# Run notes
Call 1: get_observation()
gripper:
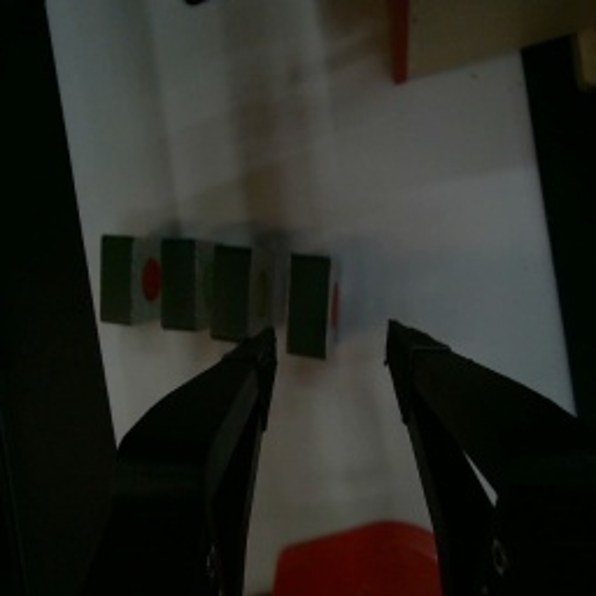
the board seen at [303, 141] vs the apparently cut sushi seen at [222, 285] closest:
apparently cut sushi
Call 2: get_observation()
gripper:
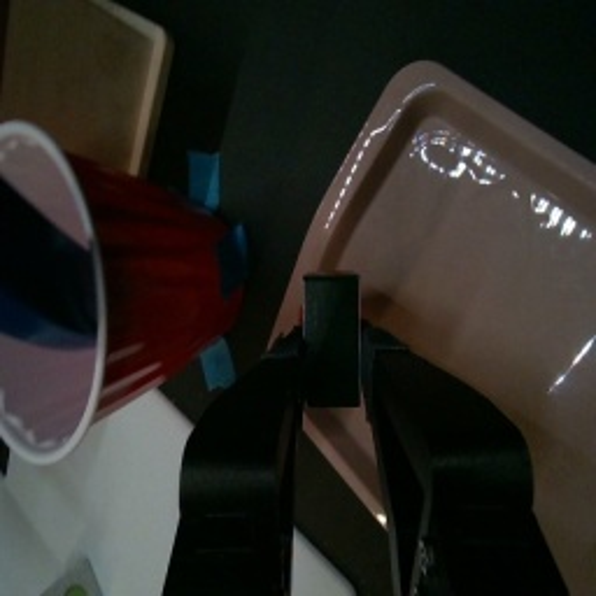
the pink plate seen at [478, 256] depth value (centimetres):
16.5
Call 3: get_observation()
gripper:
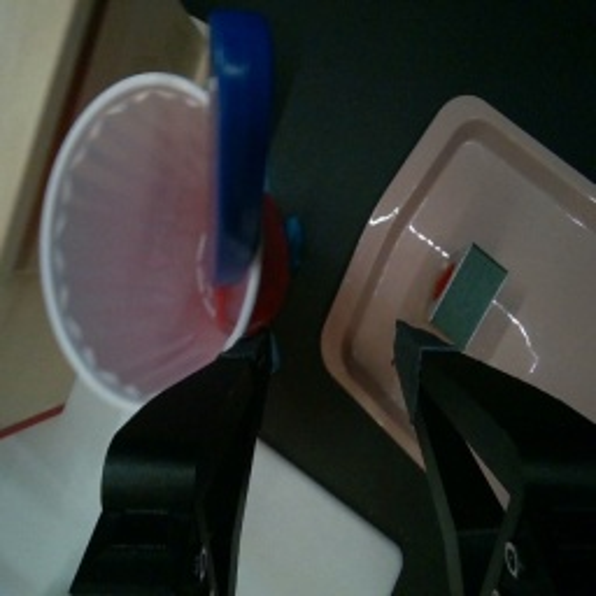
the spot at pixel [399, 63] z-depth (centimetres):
27.6
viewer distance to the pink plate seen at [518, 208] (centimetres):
26.3
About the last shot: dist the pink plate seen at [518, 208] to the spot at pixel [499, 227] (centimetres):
1.6
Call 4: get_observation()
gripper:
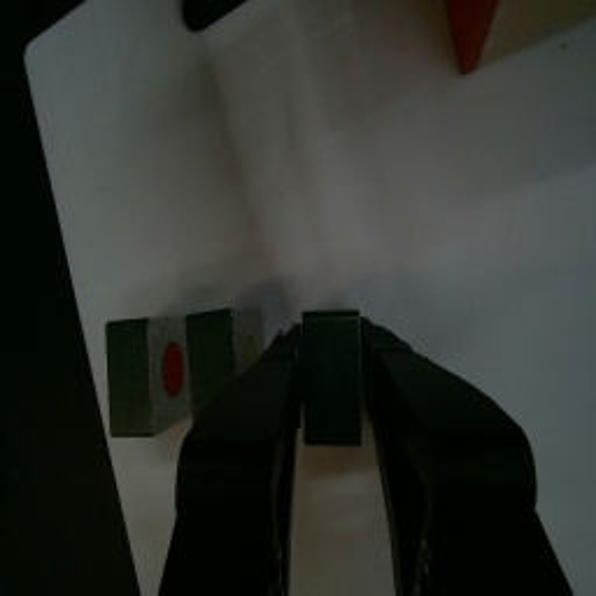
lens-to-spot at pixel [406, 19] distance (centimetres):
15.7
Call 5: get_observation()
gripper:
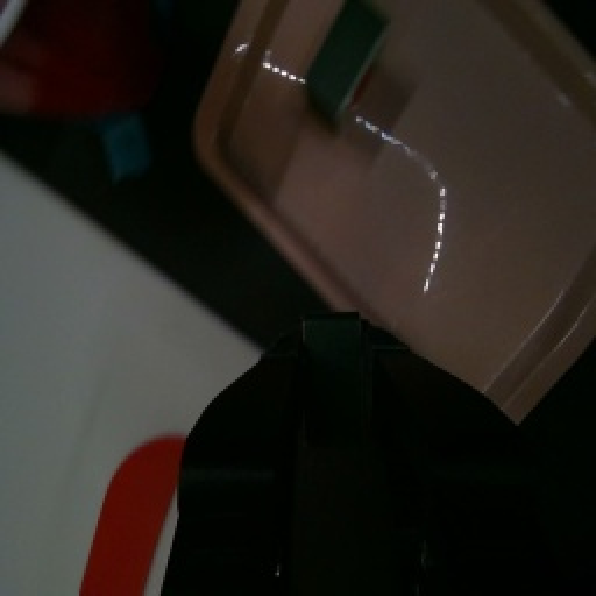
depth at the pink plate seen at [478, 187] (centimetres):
19.4
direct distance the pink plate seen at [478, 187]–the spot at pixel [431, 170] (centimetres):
2.6
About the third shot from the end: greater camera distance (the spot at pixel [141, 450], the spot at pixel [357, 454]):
spot at pixel [357, 454]
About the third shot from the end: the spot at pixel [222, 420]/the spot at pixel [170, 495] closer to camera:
spot at pixel [170, 495]
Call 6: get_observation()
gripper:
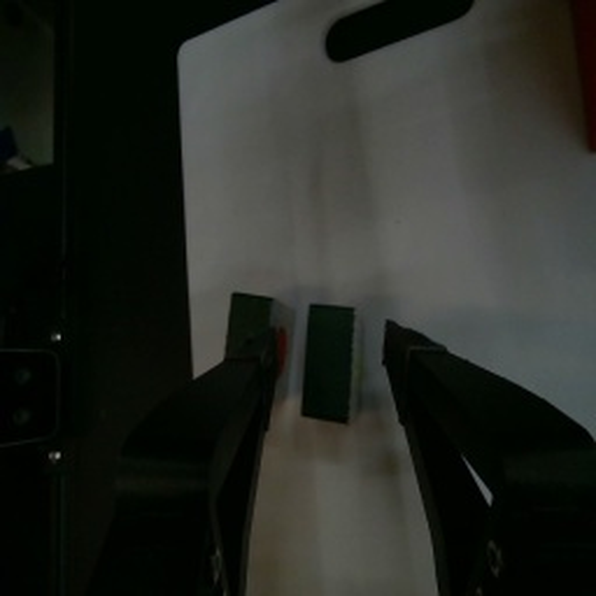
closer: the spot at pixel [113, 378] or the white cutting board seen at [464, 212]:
white cutting board seen at [464, 212]
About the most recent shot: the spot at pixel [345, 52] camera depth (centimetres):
19.7
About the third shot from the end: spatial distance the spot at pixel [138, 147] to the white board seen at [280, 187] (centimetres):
7.4
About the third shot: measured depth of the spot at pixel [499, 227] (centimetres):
26.5
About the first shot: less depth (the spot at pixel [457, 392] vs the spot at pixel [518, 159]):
spot at pixel [457, 392]
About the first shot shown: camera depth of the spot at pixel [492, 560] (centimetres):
7.7
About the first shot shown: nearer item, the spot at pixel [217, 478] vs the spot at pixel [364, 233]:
spot at pixel [217, 478]
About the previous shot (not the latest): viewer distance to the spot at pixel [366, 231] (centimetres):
20.3
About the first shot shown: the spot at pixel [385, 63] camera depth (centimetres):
19.4
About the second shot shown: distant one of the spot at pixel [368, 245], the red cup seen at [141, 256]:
spot at pixel [368, 245]
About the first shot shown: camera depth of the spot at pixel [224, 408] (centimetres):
8.8
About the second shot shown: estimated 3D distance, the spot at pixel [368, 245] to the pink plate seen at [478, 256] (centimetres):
5.1
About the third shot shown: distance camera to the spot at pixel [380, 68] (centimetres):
27.8
